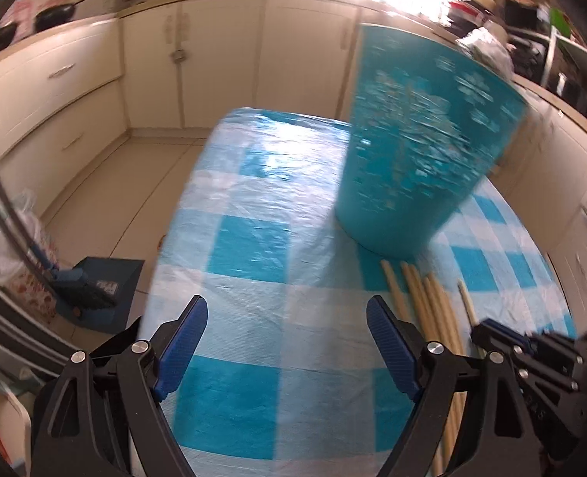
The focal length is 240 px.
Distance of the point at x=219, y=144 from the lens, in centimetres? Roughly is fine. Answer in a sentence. From where the picture was taken, the point at x=219, y=144 is about 26 cm away.
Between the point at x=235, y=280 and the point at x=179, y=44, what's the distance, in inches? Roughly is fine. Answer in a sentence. Measured point to point, the point at x=235, y=280 and the point at x=179, y=44 are 44 in apart.
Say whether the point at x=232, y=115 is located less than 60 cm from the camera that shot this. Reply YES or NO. YES
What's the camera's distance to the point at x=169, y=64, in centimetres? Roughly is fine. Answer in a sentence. From the viewpoint of this photo, the point at x=169, y=64 is 75 cm away.
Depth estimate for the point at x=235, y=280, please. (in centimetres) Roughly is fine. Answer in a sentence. Seen from the camera, the point at x=235, y=280 lies at a depth of 15 cm.
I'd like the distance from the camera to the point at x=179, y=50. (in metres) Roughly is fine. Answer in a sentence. The estimated depth of the point at x=179, y=50 from the camera is 0.70 m.
